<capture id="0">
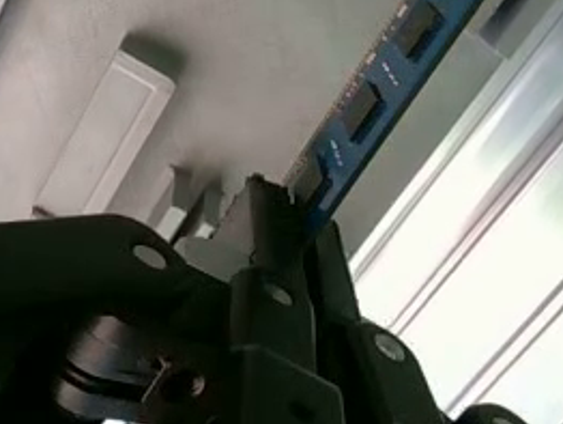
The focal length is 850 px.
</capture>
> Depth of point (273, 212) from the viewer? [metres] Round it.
0.16
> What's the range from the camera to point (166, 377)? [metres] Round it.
0.11
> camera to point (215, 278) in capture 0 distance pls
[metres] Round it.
0.13
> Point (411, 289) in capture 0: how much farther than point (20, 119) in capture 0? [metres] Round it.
0.04
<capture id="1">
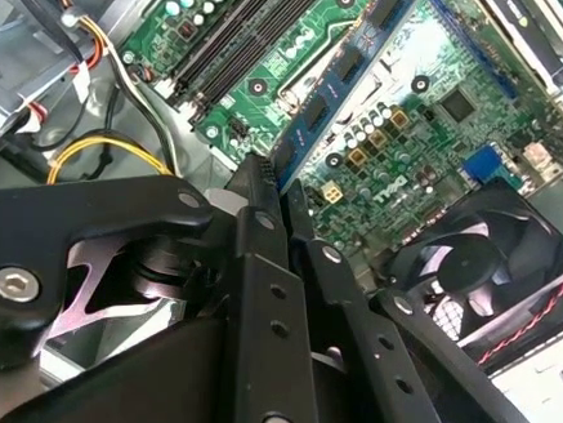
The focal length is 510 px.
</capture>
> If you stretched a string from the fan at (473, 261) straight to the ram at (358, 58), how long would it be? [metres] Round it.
0.17
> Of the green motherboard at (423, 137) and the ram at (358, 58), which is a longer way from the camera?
green motherboard
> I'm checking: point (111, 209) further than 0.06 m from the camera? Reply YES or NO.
YES
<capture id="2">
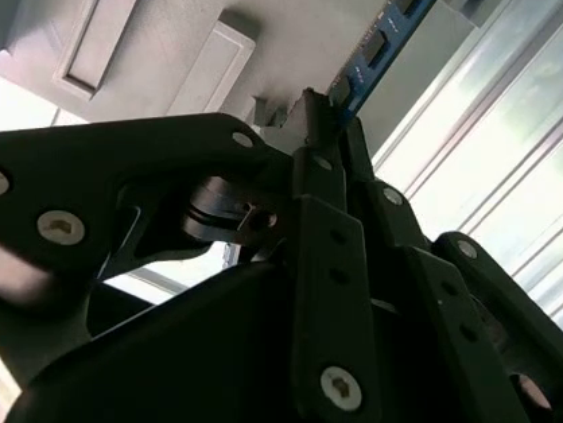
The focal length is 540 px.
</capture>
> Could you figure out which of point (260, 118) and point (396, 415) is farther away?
point (260, 118)
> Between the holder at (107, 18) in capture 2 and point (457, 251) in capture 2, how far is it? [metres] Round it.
0.16
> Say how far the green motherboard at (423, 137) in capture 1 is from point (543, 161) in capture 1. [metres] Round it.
0.07
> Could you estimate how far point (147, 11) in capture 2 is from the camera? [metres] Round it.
0.21
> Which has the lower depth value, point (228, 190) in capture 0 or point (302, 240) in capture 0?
point (302, 240) in capture 0
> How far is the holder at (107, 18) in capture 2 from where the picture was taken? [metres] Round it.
0.20
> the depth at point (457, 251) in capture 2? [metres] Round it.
0.12
